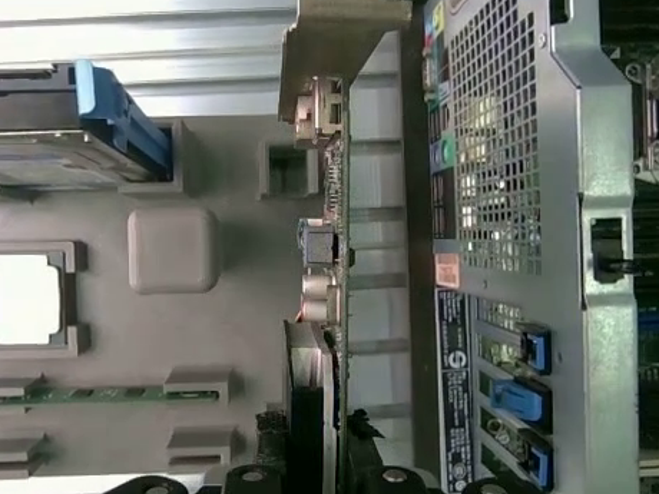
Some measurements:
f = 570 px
true distance the gpu @ (315, 338) to pixel (172, 383): 18.8 centimetres
estimated depth of the gpu @ (315, 338): 14.3 centimetres
distant one of pixel (281, 214), pixel (586, 90): Pixel (281, 214)
closer one (pixel (89, 2), pixel (576, 172)): Pixel (576, 172)
